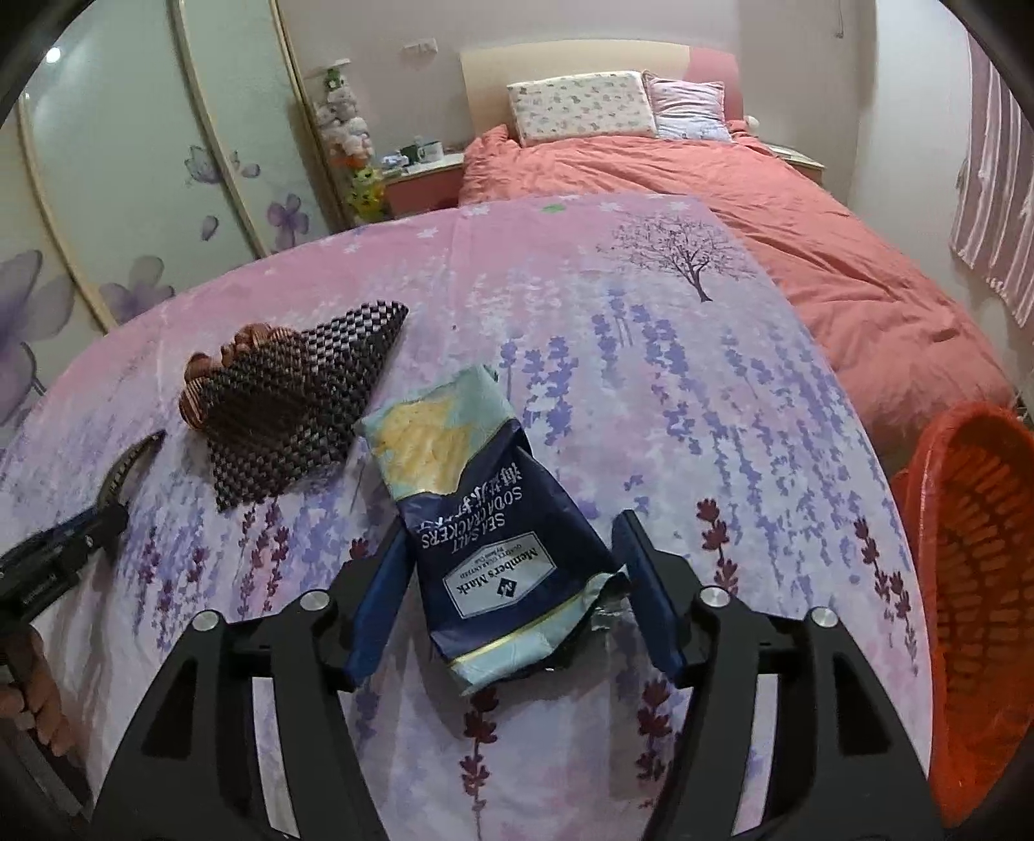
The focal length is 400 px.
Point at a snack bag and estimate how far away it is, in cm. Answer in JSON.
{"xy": [511, 565], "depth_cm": 10.2}
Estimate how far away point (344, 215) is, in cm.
192.8
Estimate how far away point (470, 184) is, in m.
1.211
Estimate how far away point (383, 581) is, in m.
0.086
